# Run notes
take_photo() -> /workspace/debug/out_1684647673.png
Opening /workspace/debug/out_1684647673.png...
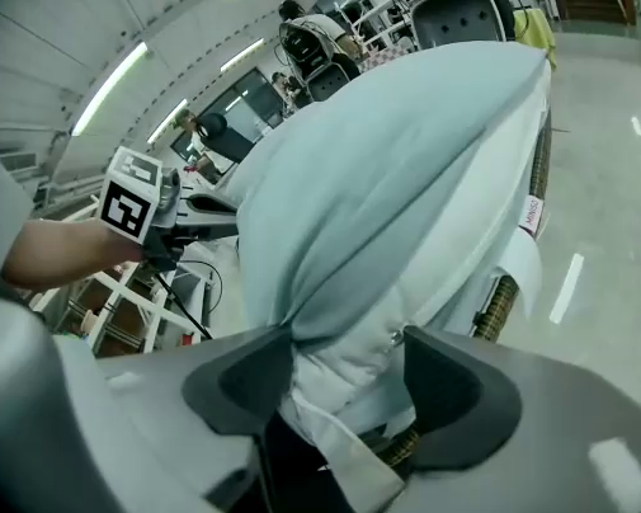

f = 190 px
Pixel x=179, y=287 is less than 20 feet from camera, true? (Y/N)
Y.
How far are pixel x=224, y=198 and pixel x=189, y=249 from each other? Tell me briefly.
Close to 10.8 feet.
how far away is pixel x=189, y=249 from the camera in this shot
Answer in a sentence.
I'd say 9.5 feet.
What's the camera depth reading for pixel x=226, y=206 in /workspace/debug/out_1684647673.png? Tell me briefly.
Around 0.9 feet.
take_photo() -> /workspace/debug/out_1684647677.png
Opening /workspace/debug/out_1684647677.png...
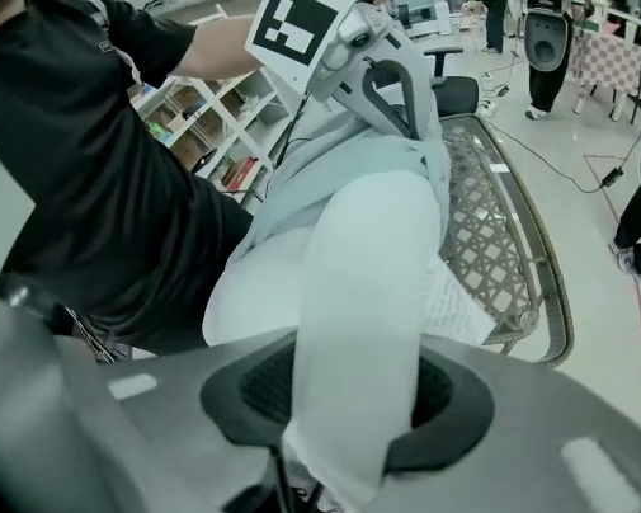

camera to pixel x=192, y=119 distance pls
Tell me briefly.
Looks like 4.6 feet.
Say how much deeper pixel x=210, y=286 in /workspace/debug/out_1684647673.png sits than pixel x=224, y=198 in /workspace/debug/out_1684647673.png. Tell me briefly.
By about 7.8 feet.
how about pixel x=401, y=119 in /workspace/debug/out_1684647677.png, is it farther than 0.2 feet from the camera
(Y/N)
Y.
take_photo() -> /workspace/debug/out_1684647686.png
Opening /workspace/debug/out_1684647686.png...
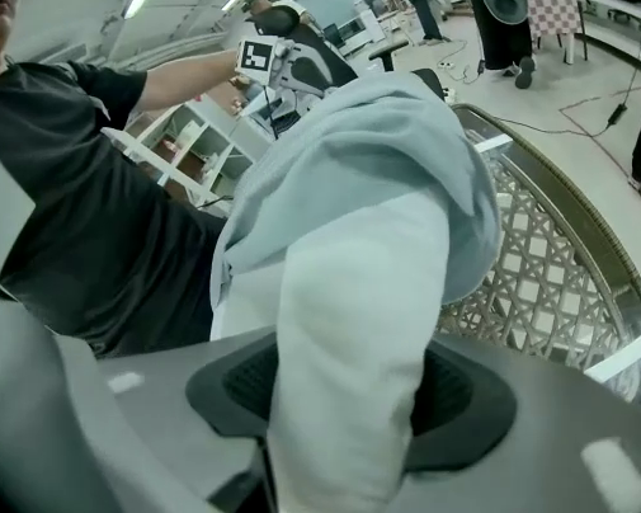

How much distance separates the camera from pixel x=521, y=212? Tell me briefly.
About 0.6 feet.
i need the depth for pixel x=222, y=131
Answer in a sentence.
I'd estimate 7.0 feet.
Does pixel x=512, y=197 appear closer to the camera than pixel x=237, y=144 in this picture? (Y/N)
Y.
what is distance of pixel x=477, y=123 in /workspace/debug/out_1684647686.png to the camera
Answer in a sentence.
It's roughly 0.8 feet from the lens.
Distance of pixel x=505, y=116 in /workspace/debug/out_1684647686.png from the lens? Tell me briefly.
Estimated at 2.4 feet.
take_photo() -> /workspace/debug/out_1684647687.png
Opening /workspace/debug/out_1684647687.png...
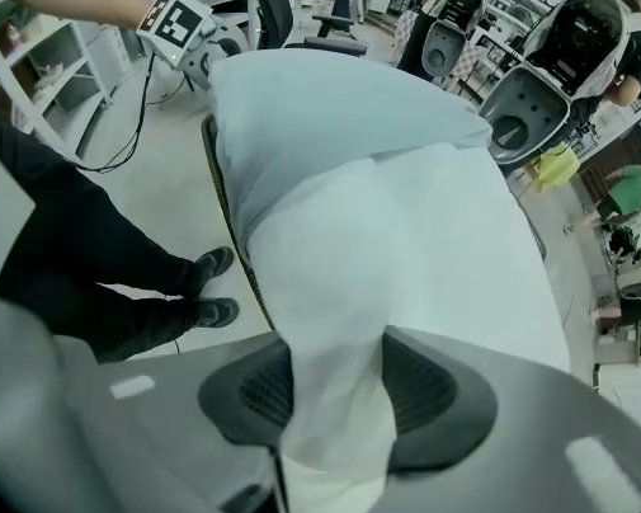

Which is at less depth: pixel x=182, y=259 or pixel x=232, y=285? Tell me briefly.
Pixel x=182, y=259, I think.
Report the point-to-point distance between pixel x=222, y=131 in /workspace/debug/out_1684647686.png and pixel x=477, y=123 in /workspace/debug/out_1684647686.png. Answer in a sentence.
My estimate is 9.4 feet.
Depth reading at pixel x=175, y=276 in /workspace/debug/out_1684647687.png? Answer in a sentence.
It's roughly 2.0 feet from the lens.
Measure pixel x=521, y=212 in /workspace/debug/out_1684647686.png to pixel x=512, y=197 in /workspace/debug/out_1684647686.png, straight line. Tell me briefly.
Approximately 0.1 feet.
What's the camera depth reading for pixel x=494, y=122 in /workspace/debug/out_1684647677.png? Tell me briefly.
Around 3.0 feet.
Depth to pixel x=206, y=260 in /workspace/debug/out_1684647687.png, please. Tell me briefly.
Somewhere near 2.6 feet.
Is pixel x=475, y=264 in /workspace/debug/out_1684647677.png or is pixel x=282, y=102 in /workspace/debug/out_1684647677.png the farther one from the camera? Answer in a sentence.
Pixel x=282, y=102 in /workspace/debug/out_1684647677.png sits farther back.
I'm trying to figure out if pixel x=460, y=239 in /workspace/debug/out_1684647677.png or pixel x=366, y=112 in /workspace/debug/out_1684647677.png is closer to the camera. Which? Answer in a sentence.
It's pixel x=366, y=112 in /workspace/debug/out_1684647677.png.
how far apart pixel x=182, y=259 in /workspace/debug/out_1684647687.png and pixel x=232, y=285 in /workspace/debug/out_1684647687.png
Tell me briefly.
~0.8 feet
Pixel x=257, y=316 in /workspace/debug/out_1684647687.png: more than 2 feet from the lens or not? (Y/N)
Y.
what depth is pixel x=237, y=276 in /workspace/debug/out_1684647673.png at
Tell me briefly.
Close to 7.8 feet.
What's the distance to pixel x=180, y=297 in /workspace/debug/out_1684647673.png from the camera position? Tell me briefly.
About 8.3 feet from the camera.
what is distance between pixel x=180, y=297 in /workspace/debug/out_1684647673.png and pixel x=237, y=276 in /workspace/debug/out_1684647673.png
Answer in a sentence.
That's roughly 3.5 feet.
